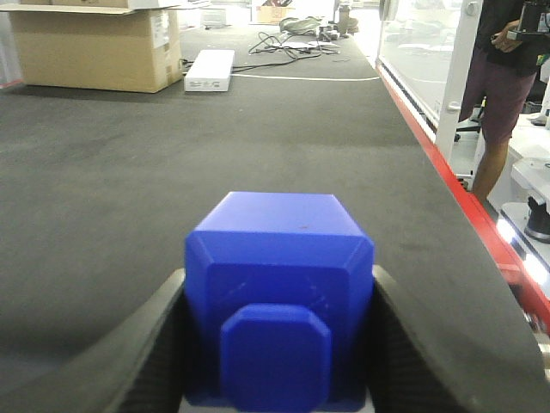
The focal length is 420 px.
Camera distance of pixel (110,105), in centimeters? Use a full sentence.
Pixel (110,105) appears at a camera distance of 120.5 centimeters.
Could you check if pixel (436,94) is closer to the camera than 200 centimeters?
yes
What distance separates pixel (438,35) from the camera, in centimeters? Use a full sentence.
The estimated depth of pixel (438,35) from the camera is 105.4 centimeters.
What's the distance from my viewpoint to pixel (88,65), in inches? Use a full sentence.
From the lens, pixel (88,65) is about 52.0 inches away.
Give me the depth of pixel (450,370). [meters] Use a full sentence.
From the viewpoint of this photo, pixel (450,370) is 0.074 meters away.
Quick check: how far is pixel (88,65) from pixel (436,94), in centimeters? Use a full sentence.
In the real scene, pixel (88,65) and pixel (436,94) are separated by 101.9 centimeters, point to point.
